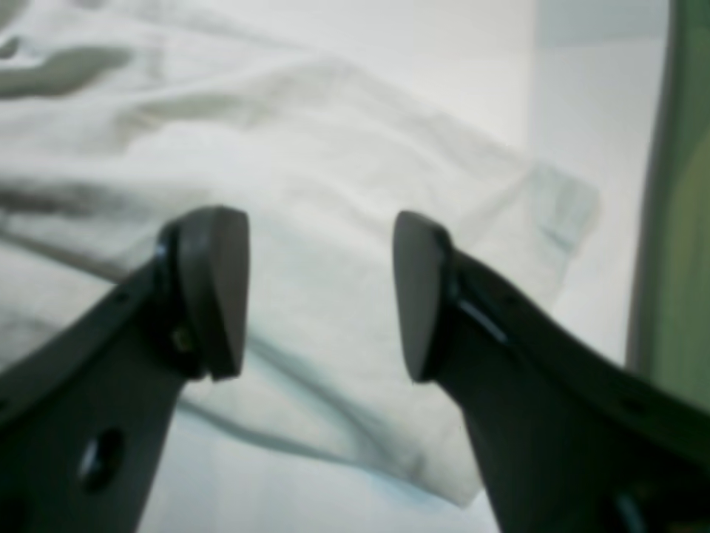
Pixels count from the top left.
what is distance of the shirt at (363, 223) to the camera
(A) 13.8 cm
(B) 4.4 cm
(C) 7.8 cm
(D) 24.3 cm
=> (D) 24.3 cm
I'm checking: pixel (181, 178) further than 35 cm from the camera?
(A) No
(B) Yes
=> (A) No
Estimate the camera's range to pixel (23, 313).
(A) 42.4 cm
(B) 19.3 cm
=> (B) 19.3 cm
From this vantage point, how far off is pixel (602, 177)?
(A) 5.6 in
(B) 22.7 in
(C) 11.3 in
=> (C) 11.3 in
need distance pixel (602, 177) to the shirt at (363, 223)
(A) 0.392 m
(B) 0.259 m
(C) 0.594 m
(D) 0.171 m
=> (D) 0.171 m
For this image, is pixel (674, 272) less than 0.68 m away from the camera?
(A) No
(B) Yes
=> (B) Yes
